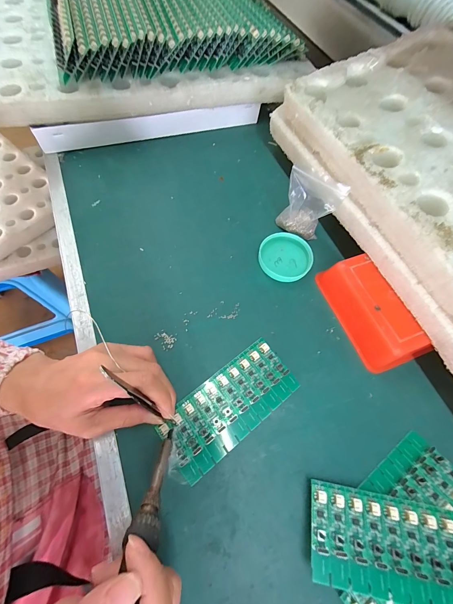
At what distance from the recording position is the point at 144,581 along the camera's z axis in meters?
0.154

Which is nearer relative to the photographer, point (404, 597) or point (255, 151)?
point (404, 597)

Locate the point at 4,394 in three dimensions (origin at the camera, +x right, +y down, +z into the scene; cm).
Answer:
(-18.5, 7.6, 22.4)

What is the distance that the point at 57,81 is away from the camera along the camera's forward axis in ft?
1.112

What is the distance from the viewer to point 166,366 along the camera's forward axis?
0.283m

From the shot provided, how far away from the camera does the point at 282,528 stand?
23.7 cm

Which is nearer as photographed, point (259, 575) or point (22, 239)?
point (259, 575)

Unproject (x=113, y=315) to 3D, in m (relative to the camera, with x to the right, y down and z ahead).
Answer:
(-0.127, 0.014, 0.300)

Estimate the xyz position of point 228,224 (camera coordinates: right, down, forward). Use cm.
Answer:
(0.2, -10.9, 36.5)

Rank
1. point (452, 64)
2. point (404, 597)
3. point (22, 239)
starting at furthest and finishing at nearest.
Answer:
1. point (22, 239)
2. point (452, 64)
3. point (404, 597)

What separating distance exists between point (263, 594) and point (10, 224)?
688mm

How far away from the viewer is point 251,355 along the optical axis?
11.42 inches

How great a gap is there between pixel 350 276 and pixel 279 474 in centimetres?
21.1

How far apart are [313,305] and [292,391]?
10.4 centimetres

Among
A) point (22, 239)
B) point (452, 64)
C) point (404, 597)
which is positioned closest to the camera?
point (404, 597)

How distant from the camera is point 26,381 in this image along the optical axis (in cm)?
22.5

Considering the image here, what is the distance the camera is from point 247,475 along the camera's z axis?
0.827 feet

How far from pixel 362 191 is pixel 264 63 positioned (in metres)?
0.299

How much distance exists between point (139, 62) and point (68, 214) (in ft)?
0.771

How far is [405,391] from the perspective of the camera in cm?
29.2

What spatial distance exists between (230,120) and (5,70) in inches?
12.66

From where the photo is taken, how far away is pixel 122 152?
1.349ft

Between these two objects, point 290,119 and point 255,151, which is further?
point 255,151
